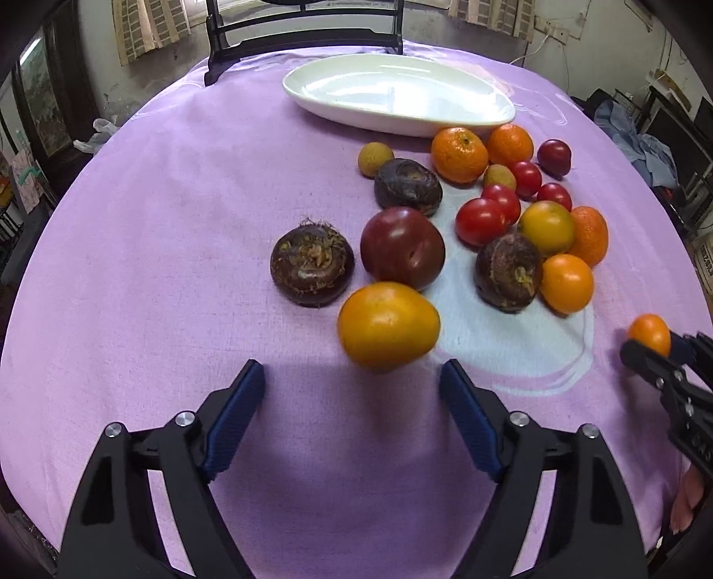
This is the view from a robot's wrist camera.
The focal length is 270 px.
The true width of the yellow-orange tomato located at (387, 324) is four centimetres.
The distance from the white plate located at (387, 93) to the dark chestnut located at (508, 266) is twenty-six centimetres.
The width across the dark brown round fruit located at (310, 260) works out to four centimetres.
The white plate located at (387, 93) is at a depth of twenty-six centimetres.
